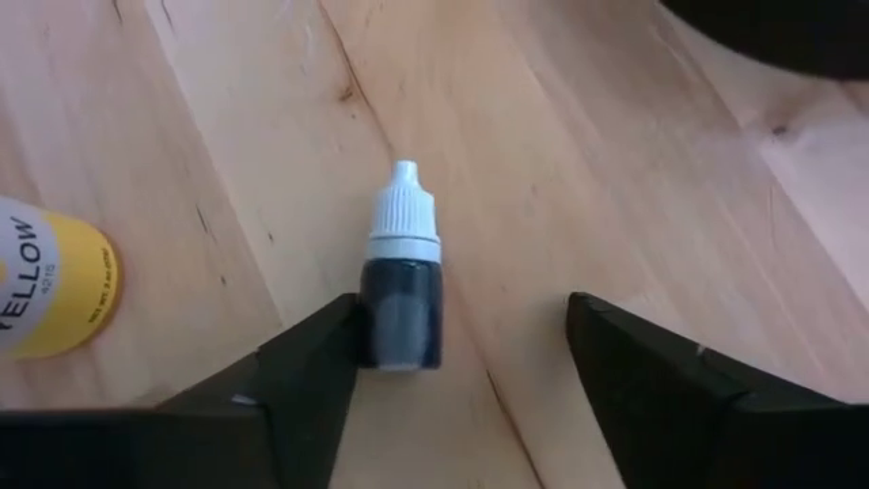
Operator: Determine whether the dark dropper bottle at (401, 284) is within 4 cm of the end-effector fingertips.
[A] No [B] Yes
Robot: B
